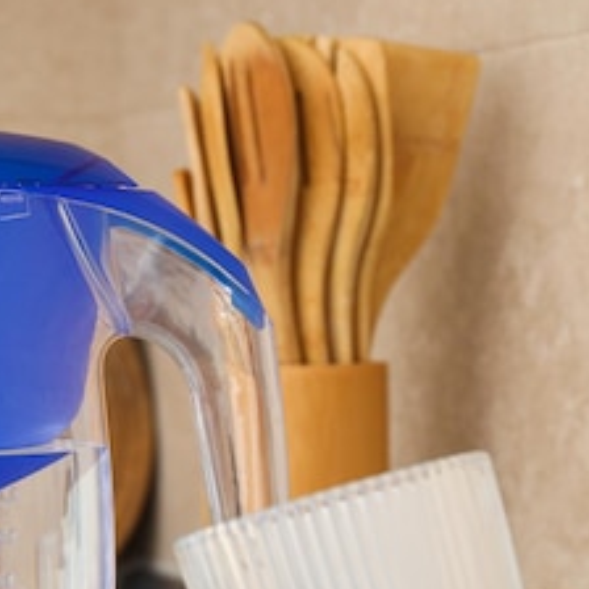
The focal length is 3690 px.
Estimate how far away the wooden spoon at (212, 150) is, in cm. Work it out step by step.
Opposite edges: (206, 44), (236, 254)
Real size parallel to the image plane ≈ 8.7 cm
Size in pixels = √((236 − 206)² + (254 − 44)²) = 212 px
Distance from the camera = focal length × real size ÷ size in pixels = 3690 × 8.7 ÷ 212 = 151.4 cm
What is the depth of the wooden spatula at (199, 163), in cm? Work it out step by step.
Opposite edges: (181, 86), (206, 230)
Real size parallel to the image plane ≈ 6.0 cm
Size in pixels = √((206 − 181)² + (230 − 86)²) = 146 px
Distance from the camera = focal length × real size ÷ size in pixels = 3690 × 6.0 ÷ 146 = 151.6 cm
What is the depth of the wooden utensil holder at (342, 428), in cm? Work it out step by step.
Opposite edges: (332, 364), (332, 488)
Real size parallel to the image plane ≈ 5.0 cm
Size in pixels = 488 − 364 = 124 px
Distance from the camera = focal length × real size ÷ size in pixels = 3690 × 5.0 ÷ 124 = 148.8 cm
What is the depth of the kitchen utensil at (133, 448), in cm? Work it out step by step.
Opposite edges: (120, 340), (133, 542)
Real size parallel to the image plane ≈ 11.2 cm
Size in pixels = √((133 − 120)² + (542 − 340)²) = 202 px
Distance from the camera = focal length × real size ÷ size in pixels = 3690 × 11.2 ÷ 202 = 204.6 cm
